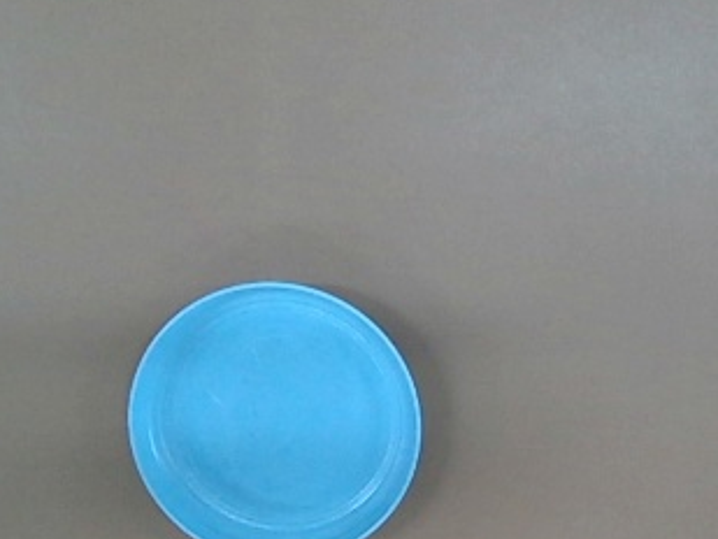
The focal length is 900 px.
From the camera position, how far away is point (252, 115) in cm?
62.3

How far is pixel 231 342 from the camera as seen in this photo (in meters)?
0.63

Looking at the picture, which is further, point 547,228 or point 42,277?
point 42,277

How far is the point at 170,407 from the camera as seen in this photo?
0.64 m

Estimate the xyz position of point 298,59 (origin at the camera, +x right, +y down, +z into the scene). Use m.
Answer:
(-0.037, -0.137, 0.615)

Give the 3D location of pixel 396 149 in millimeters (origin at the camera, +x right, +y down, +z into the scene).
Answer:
(26, -79, 612)

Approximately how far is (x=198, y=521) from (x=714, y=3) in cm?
49.3

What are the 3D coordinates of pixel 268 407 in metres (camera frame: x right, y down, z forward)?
(-0.062, 0.097, 0.636)

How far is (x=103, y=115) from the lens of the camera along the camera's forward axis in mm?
637

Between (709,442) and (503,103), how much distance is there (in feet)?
0.90

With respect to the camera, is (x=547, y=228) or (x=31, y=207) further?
(x=31, y=207)

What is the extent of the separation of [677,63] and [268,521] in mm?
420

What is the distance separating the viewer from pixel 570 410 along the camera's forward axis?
2.002ft

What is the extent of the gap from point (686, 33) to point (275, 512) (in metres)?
0.43

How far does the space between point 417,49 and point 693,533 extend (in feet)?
1.27

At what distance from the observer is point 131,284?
64.6cm

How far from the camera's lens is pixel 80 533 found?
669 millimetres

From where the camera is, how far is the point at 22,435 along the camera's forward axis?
26.29 inches

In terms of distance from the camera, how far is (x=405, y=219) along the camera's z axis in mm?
615

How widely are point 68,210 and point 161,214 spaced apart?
64 mm
